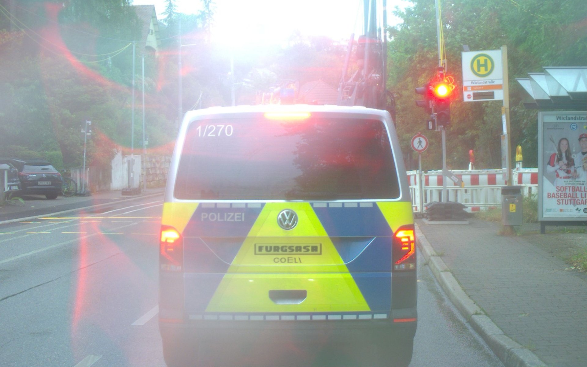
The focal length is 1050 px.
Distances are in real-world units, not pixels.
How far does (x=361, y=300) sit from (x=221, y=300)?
3.08 feet

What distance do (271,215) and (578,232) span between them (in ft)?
44.3

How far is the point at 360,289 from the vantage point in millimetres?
7002

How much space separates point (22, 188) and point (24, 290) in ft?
75.0

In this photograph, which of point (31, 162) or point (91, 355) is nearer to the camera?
point (91, 355)

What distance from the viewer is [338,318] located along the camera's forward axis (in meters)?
6.99

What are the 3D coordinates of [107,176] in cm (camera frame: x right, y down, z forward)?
(-773, -12, 4391)

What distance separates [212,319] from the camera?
704 centimetres

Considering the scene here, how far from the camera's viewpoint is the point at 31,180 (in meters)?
36.0

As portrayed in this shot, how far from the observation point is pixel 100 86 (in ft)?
143

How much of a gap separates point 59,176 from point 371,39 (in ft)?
84.7

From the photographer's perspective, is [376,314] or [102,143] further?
[102,143]

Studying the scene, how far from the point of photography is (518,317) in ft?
32.8

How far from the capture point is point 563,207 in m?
19.0

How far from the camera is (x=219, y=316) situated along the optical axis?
701cm

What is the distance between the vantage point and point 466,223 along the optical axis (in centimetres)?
2212

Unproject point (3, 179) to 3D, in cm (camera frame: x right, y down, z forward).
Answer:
(-859, 0, 3121)

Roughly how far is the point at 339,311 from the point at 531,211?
16.1m

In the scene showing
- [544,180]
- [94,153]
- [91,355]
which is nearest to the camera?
[91,355]

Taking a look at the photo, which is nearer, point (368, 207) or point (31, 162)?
point (368, 207)

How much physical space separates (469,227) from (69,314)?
481 inches

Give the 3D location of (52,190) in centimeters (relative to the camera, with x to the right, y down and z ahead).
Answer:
(-836, 36, 3664)

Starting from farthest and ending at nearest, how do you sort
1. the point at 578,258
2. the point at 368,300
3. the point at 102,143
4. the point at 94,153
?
the point at 102,143 → the point at 94,153 → the point at 578,258 → the point at 368,300
